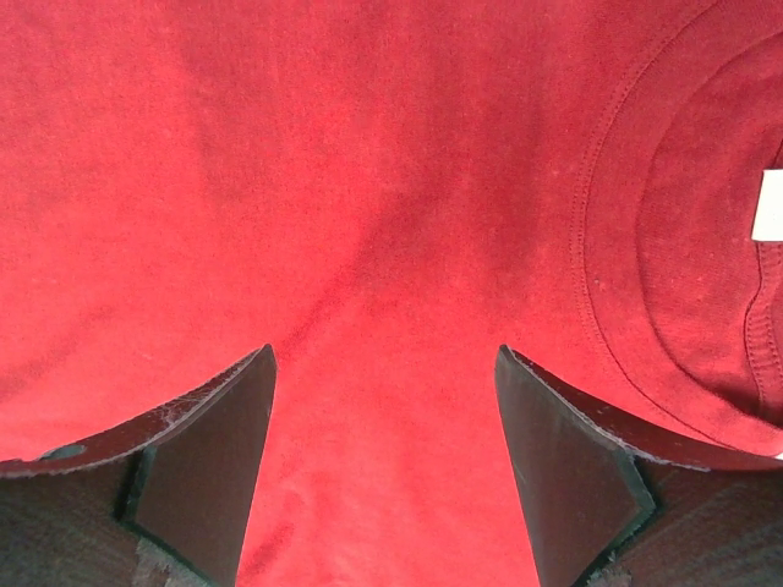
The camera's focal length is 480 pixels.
- Approach-axis distance from fingertips to the red cloth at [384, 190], please.
- 7.3 cm
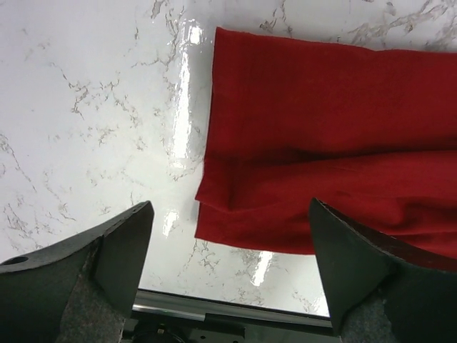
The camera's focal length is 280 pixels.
- Approach-axis distance from fingertips to the red cloth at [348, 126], please.
- 7.7 cm
